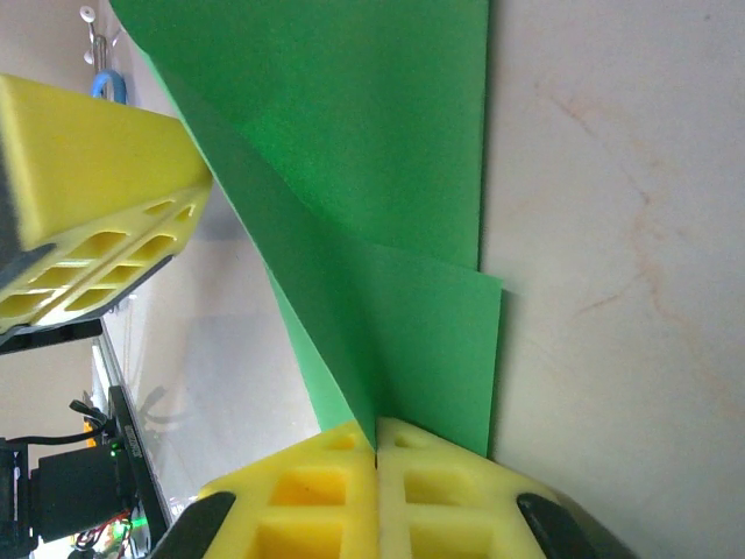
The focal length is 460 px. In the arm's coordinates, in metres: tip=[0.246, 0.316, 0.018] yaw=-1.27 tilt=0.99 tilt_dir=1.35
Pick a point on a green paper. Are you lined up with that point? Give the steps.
Green paper: at (373, 140)
Spot straight below the gripper: (408, 433)
Offset right in the image ≈ 0.005 m (as if seen from straight overhead; perspective puts the point's pixel left of the landing spot)
Offset up in the image ≈ 0.059 m
Image right, in the arm's axes = (cos(yaw), sin(yaw)) = (cos(-1.27), sin(-1.27)) = (0.296, -0.955)
Image up, in the arm's axes = (-sin(yaw), cos(yaw)) = (0.955, 0.296)
Move = offset right × image right + offset up × image up = 0.005 × (0.296, -0.955) + 0.059 × (0.955, 0.296) = (0.058, 0.013) m
New position = tip + move = (0.246, 0.316) + (0.058, 0.013) = (0.304, 0.329) m
Distance to move = √(0.058² + 0.013²) = 0.059 m
Lined up (within 0.02 m)? 0.059 ≥ 0.02, so no
